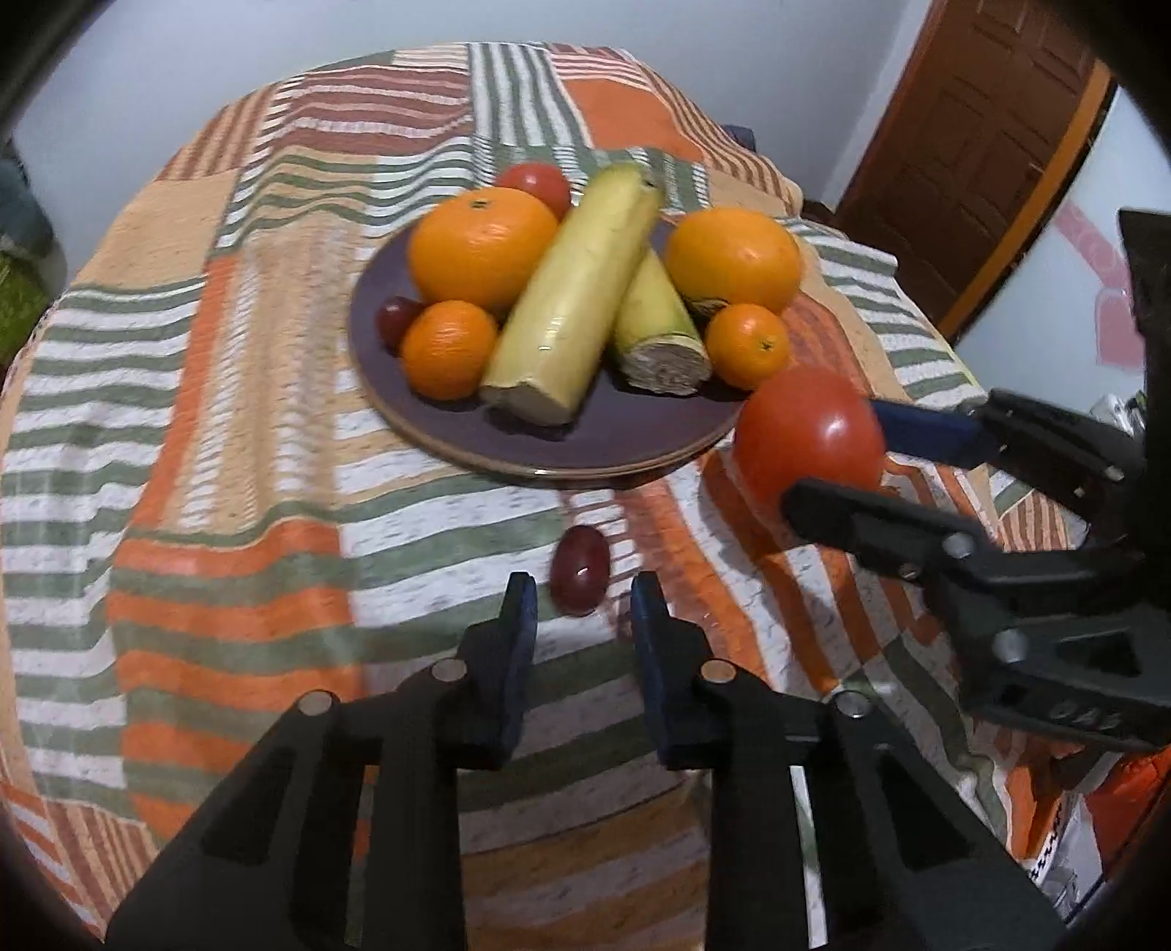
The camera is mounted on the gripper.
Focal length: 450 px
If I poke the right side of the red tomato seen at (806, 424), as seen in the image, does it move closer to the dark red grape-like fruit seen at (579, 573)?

yes

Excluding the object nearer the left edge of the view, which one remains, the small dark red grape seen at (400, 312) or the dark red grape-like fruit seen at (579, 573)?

the dark red grape-like fruit

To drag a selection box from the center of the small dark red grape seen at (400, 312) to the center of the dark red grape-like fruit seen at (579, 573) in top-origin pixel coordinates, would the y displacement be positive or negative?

positive

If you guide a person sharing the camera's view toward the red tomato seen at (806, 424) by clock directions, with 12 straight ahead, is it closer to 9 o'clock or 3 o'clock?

3 o'clock

